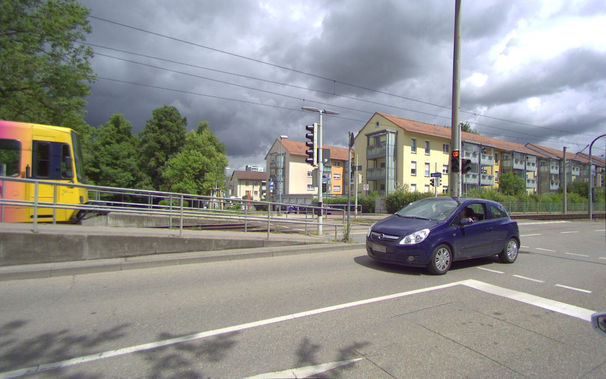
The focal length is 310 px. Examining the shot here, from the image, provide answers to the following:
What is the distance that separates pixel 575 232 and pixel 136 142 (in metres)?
72.6

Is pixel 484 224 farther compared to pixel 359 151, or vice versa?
pixel 359 151

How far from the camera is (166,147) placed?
55.7 meters

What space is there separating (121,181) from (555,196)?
67.2 m

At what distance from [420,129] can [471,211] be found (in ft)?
113

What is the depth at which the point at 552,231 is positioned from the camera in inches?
519

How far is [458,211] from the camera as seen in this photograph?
7.99 meters

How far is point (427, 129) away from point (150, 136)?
44.6 meters

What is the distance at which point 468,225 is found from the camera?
6447mm

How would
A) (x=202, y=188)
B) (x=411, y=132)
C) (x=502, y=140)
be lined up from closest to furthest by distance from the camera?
(x=411, y=132)
(x=202, y=188)
(x=502, y=140)

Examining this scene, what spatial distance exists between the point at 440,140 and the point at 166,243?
40.0 meters

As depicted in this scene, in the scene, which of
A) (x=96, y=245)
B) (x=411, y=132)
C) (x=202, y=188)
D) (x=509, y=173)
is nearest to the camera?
(x=96, y=245)

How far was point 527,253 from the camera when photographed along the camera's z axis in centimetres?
838

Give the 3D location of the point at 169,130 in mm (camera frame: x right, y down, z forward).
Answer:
(-24037, -10377, 55092)

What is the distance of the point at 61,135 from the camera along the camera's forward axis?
1019cm

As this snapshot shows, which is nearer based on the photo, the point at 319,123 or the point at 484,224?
the point at 484,224

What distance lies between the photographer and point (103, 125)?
195 ft

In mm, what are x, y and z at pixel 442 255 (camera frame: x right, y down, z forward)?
(2663, 1198, 6037)

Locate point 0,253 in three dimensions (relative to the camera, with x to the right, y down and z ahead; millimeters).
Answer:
(-5170, 1009, 5278)

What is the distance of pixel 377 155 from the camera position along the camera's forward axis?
3697 cm

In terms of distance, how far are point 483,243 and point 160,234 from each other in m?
6.89

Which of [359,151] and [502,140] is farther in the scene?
[502,140]

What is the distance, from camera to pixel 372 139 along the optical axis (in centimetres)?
4035
